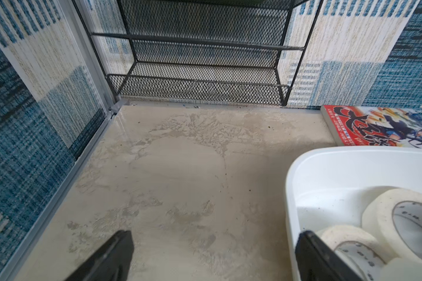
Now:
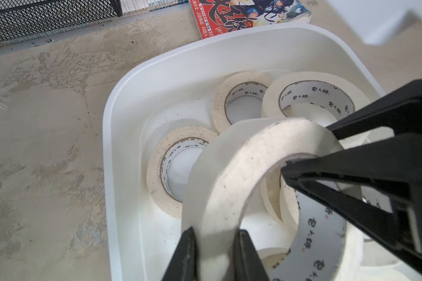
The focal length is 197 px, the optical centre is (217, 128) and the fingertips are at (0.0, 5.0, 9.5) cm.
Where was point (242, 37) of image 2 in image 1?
[410, 155]
